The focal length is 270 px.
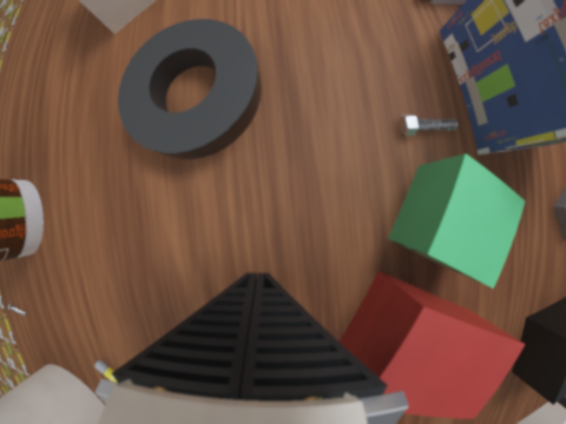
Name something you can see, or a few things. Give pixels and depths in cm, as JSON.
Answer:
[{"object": "bolt", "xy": [413, 124], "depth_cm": 10.8}, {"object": "box", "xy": [527, 83], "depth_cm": 6.8}, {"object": "block", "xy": [429, 349], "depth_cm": 7.4}]

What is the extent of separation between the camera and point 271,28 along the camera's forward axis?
0.381 ft

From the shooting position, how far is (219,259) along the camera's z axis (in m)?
0.122

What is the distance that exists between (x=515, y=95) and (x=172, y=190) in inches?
6.56

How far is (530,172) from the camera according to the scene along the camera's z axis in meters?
0.117

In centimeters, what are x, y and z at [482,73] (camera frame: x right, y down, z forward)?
(9.9, -6.9, 9.3)

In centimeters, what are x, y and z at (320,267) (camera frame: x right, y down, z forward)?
(1.7, 2.6, 12.1)

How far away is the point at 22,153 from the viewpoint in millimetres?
122

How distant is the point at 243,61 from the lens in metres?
0.099

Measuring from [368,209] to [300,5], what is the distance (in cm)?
11.6

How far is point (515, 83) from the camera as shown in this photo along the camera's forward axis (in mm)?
74

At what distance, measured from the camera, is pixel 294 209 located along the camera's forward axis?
0.120 m

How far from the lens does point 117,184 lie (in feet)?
0.398

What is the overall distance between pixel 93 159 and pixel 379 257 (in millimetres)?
160

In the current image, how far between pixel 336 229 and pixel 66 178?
0.514 feet

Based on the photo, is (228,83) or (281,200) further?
(281,200)

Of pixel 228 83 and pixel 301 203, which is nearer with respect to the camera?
pixel 228 83
